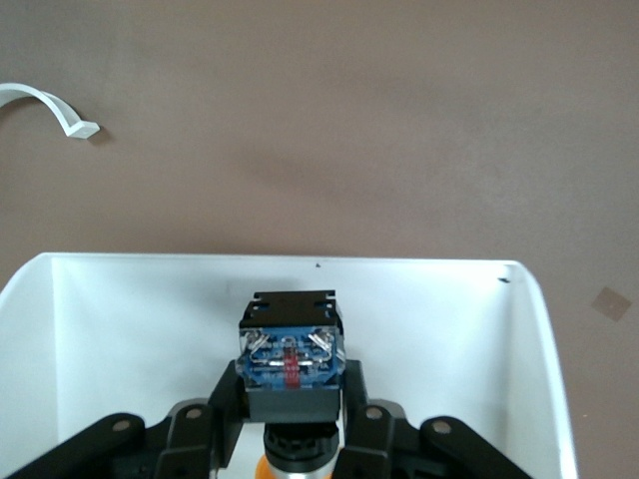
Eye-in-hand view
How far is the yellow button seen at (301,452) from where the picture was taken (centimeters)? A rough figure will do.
13 cm

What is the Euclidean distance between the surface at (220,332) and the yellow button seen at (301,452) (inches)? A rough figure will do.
4 in

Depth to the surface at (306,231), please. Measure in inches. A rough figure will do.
16 in

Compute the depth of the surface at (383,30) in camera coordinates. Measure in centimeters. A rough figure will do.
38 cm

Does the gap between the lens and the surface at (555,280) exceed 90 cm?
no

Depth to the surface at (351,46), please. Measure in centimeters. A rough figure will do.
39 cm

